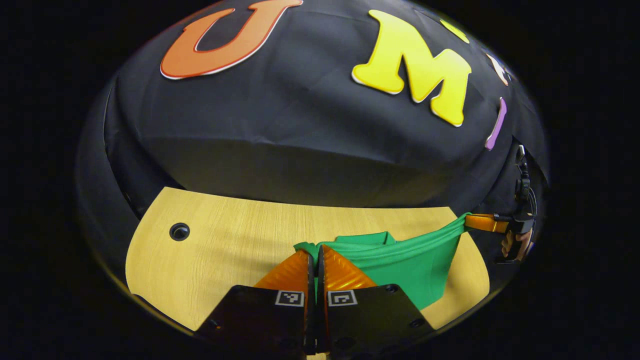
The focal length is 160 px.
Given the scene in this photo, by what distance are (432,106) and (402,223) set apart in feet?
1.23

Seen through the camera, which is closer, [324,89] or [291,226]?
[324,89]

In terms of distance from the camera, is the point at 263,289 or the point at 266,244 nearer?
the point at 263,289

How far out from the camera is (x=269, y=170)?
325 mm

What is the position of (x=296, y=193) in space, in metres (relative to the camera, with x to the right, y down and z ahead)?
(-0.053, 0.030, 0.380)

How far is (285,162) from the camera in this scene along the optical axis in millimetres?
316

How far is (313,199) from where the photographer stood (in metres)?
0.40

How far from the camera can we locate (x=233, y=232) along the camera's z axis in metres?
0.28

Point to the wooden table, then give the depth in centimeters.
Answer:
(220, 250), 23.8 centimeters

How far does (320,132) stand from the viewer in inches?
11.08

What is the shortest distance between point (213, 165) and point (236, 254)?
0.710 ft

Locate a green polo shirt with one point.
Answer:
(400, 262)

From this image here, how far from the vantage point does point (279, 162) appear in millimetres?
314

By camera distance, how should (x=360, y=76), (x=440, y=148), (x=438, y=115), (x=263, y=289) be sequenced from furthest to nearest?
(x=440, y=148), (x=438, y=115), (x=360, y=76), (x=263, y=289)

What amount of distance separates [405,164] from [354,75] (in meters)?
0.26

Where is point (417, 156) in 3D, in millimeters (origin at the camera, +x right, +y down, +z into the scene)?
(245, -72, 339)

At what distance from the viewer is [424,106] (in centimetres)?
25.4

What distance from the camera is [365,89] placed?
23.4 cm

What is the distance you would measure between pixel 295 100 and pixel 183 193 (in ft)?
1.29
